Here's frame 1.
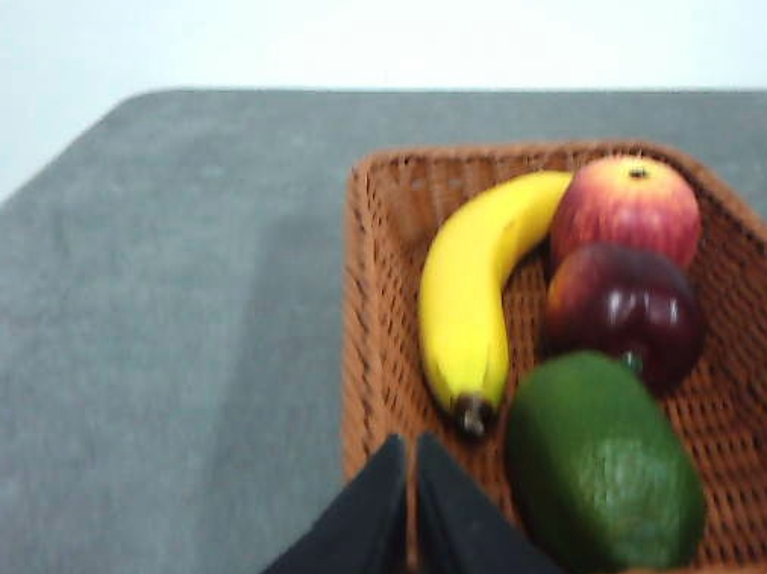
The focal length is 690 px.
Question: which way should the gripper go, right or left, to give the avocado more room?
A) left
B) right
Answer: A

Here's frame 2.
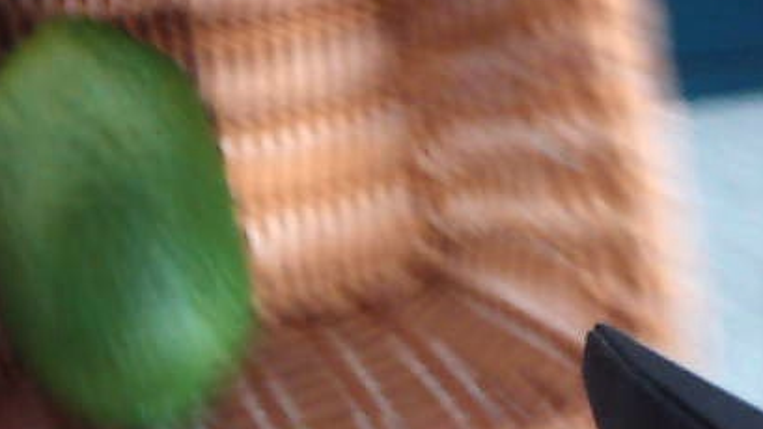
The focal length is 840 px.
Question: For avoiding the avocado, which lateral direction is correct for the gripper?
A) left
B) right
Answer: B

